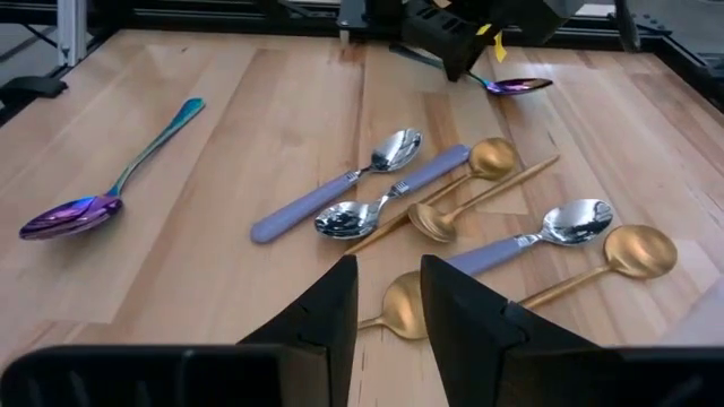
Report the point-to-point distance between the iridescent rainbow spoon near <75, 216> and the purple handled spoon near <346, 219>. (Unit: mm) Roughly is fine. 177 mm
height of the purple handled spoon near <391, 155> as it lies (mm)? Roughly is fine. 17 mm
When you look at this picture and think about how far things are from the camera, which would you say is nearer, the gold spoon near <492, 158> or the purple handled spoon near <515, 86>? The gold spoon
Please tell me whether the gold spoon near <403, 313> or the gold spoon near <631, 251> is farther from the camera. The gold spoon near <631, 251>
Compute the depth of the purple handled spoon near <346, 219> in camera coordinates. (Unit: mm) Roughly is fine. 253 mm
